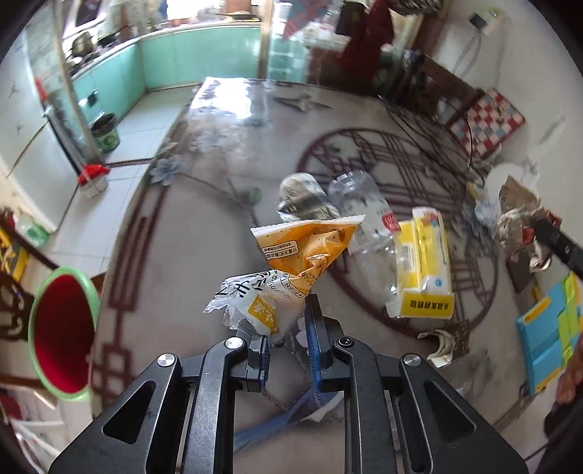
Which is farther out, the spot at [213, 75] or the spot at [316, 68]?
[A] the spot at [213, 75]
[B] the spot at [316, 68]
[A]

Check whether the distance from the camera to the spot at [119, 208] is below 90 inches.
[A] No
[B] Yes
[B]

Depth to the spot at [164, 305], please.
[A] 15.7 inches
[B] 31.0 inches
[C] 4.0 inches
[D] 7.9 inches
[D]

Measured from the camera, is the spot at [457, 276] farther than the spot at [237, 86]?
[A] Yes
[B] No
[B]

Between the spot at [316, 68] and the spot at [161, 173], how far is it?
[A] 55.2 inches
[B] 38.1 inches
[B]

